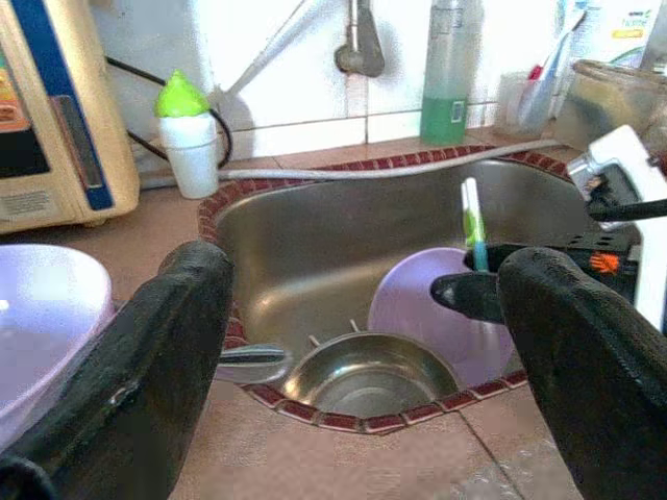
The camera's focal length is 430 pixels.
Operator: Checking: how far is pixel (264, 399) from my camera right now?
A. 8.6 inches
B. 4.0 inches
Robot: A
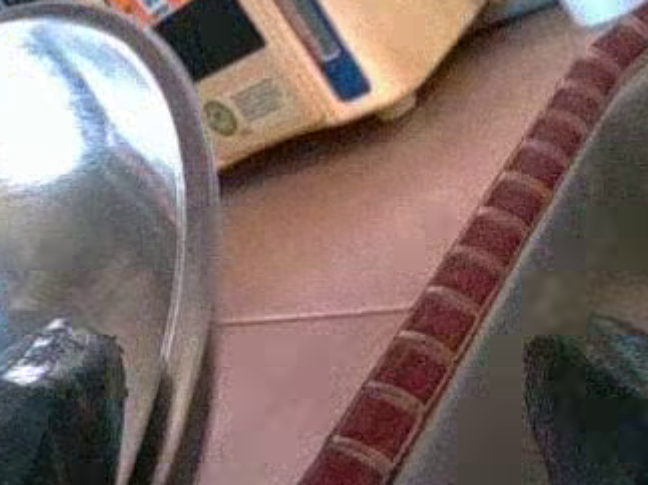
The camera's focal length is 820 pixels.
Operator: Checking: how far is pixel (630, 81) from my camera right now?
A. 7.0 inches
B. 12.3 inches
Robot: B
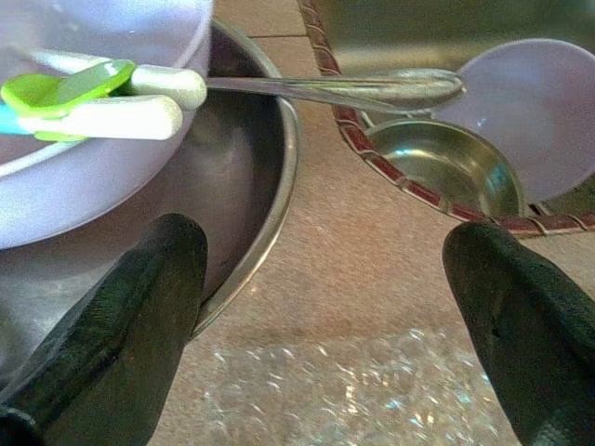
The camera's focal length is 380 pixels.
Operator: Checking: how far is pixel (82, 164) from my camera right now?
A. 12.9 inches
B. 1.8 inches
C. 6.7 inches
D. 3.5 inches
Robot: D
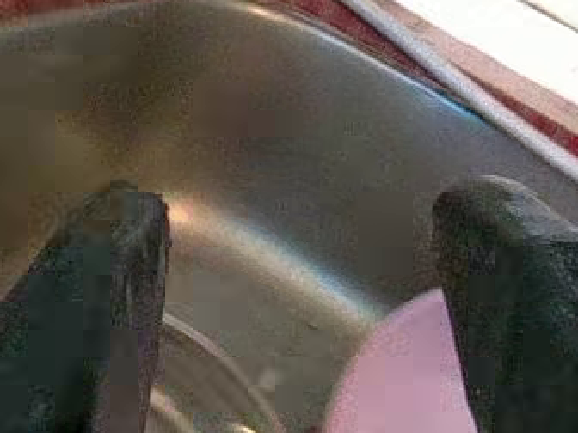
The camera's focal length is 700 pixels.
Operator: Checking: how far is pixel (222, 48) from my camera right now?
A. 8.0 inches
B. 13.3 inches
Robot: B
